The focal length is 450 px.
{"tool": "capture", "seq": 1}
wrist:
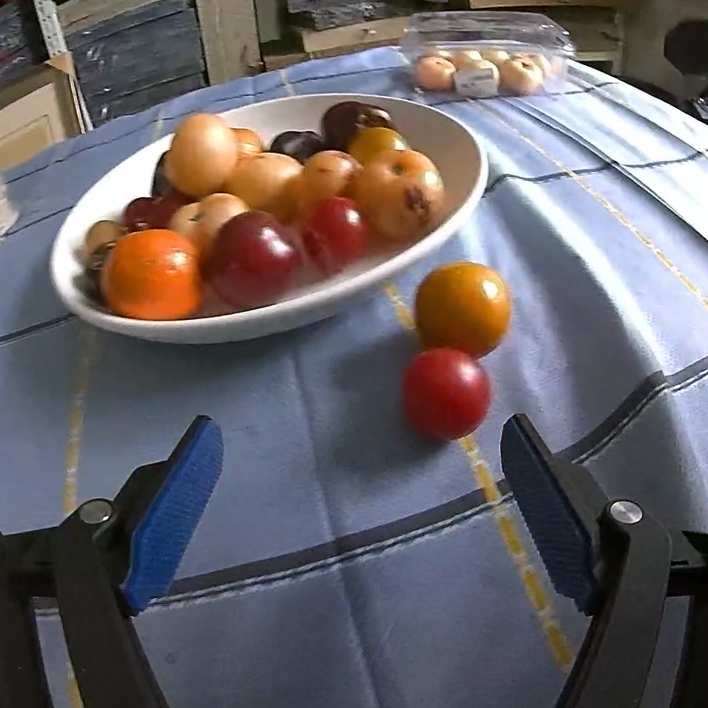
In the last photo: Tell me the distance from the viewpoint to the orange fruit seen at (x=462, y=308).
6.0 inches
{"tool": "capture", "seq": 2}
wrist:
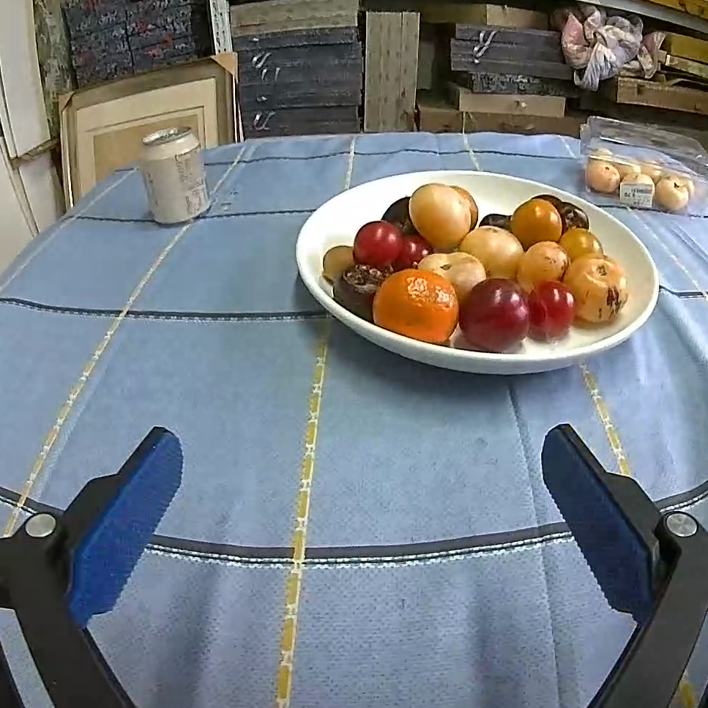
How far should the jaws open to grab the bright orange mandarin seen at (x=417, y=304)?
1.7 inches
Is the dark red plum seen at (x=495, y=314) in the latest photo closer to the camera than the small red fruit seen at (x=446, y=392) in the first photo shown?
no
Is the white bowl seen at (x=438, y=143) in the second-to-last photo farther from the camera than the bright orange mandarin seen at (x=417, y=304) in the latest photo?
yes
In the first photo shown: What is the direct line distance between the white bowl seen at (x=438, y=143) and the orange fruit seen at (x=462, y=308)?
6.0 inches
